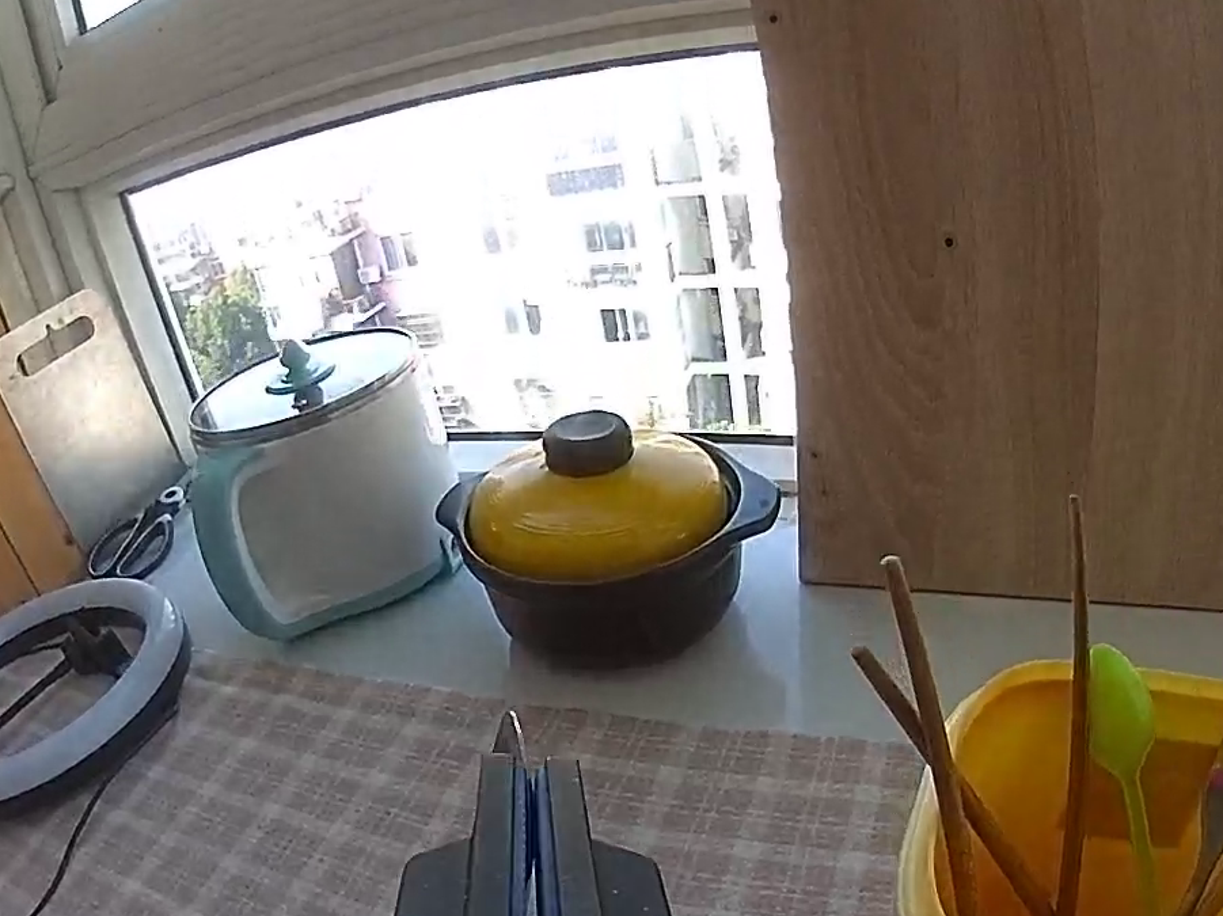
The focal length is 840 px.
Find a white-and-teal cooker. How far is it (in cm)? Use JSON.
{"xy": [330, 485], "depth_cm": 51.1}
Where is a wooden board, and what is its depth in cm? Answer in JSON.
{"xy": [1158, 254], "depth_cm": 31.0}
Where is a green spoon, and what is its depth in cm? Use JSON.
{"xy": [1124, 715], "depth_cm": 19.3}
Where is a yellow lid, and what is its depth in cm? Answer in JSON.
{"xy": [601, 525], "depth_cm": 43.0}
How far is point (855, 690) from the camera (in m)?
0.413
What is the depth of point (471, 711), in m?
0.463
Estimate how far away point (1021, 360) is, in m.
0.374
